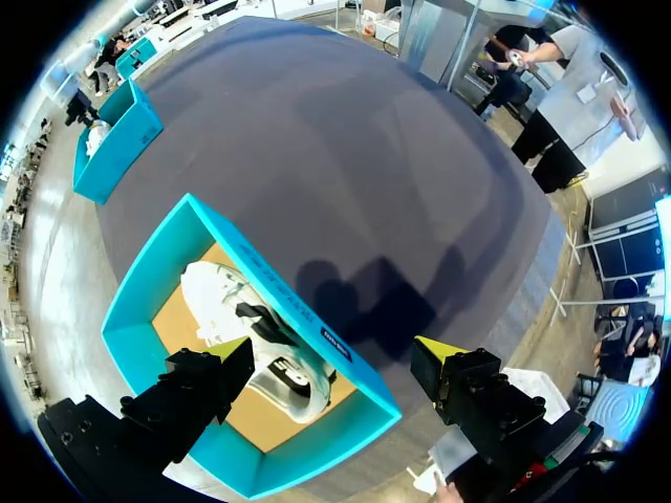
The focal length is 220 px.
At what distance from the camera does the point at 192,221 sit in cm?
26.5

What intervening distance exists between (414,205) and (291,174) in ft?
0.75

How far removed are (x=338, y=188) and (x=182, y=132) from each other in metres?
0.43

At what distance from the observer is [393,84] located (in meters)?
0.43

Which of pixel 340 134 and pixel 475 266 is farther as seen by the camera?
pixel 340 134

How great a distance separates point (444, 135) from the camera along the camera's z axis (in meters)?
0.40

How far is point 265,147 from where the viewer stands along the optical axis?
1.275 feet

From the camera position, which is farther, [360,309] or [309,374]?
[360,309]

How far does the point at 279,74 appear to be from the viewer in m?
0.43

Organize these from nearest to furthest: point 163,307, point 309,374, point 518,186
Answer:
point 309,374 → point 163,307 → point 518,186

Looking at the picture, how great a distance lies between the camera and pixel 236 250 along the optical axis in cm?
23.0

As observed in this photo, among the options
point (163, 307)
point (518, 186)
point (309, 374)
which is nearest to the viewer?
point (309, 374)

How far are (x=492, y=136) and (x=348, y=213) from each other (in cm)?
47.0

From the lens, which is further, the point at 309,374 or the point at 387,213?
the point at 387,213

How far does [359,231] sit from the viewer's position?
367 mm

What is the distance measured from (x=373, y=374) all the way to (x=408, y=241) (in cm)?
22.4

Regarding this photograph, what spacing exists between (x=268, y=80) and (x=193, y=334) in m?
0.61

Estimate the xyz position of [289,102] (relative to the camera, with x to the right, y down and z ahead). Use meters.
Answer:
(-0.100, -0.351, 0.408)

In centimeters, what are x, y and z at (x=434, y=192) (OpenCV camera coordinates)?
(19.3, -12.3, 38.1)

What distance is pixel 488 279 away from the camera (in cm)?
36.0

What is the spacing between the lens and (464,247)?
1.205 feet

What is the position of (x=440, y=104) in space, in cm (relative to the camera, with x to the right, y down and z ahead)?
(27.5, -39.1, 42.1)
